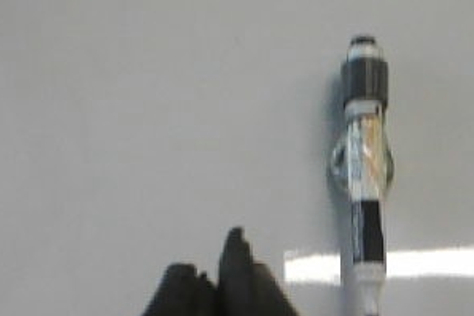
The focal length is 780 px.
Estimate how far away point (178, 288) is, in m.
0.114
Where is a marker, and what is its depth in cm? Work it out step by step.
Position in the image: (363, 151)
Opposite edges: (362, 35), (362, 308)
Size in pixels = 308 - 35 = 273 px
True size ≈ 13.0 cm
Depth = focal length · true size / size in pixels = 780 · 13.0 / 273 = 37.1 cm
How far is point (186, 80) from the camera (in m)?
0.394
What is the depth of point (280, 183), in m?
0.382
